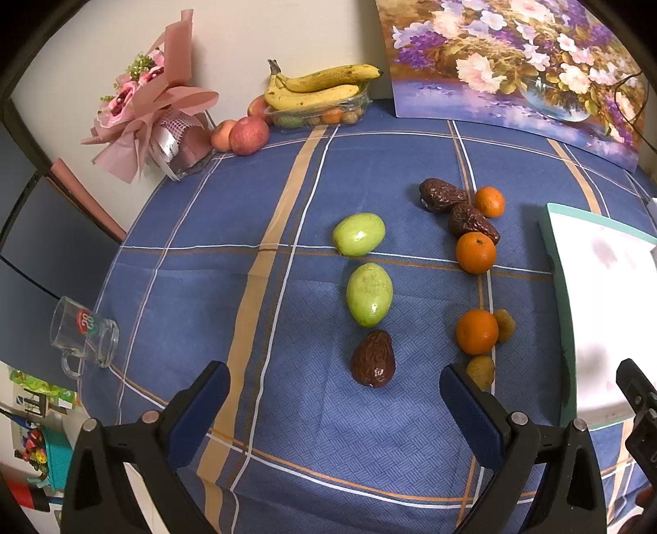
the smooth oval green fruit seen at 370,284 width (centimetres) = 3.6
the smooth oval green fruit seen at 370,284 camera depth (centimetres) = 19.0
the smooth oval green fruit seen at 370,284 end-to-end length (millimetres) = 51
